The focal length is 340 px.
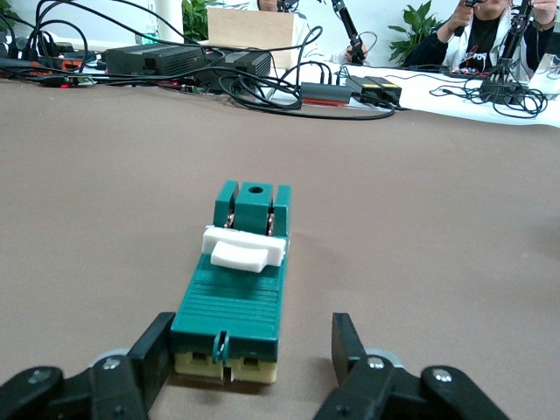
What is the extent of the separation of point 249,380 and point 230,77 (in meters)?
0.56

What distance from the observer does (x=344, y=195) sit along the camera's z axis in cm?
30.2

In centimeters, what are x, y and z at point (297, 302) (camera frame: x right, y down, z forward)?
(0.9, 4.9, 18.9)

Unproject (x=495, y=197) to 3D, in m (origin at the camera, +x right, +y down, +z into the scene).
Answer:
(0.203, -0.016, 0.321)

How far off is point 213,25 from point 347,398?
1134 millimetres

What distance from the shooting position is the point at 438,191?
324 millimetres

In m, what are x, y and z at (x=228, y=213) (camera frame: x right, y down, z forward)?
(-0.030, 0.000, 0.188)

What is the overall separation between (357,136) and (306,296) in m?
0.31

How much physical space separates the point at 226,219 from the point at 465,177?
0.29m

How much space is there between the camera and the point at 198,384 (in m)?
0.14

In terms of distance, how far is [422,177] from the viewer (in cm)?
35.1

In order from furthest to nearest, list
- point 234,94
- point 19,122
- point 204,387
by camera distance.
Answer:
point 234,94
point 19,122
point 204,387

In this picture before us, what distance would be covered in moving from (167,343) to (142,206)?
151 millimetres

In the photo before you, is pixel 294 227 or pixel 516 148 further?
pixel 516 148

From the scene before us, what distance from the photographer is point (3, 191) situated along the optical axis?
0.890ft

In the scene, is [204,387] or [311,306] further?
[311,306]

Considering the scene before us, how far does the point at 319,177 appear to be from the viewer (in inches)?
13.10

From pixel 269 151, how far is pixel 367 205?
0.466 ft

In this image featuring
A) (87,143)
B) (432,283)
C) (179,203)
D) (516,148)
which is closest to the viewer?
(432,283)

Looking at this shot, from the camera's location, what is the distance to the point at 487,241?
255 mm

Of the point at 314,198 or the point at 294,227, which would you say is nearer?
the point at 294,227

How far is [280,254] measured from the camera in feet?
0.51

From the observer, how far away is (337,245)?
237 millimetres
